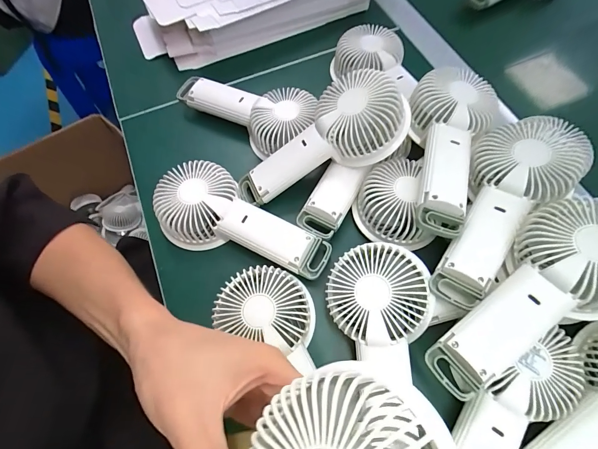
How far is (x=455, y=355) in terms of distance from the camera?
0.750 feet

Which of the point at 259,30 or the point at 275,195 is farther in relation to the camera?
the point at 259,30

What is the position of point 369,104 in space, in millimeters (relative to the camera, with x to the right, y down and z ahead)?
(63, -106, 284)

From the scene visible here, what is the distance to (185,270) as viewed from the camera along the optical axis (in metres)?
0.334

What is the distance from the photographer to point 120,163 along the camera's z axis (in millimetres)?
932

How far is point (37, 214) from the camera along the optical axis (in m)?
0.294

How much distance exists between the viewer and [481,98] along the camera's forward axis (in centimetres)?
29.6

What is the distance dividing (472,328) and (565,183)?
0.141m

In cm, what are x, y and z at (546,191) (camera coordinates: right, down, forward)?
(20.0, -2.6, 25.9)

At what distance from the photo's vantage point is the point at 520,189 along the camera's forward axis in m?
0.262

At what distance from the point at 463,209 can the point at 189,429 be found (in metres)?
0.245

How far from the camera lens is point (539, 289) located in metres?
0.224

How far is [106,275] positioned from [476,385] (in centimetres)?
28.8

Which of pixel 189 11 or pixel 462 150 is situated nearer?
pixel 462 150

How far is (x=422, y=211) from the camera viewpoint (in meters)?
0.269

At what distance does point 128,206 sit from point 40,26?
508 millimetres

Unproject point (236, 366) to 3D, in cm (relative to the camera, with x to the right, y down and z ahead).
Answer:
(-3.5, 7.9, 17.9)

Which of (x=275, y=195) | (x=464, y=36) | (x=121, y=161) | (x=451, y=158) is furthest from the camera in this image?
(x=121, y=161)

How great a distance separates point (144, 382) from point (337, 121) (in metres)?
0.245

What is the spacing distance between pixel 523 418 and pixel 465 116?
0.245m

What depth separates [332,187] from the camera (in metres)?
0.316

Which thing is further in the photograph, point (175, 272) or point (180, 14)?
point (180, 14)

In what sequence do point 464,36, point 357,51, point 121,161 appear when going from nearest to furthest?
point 357,51, point 464,36, point 121,161
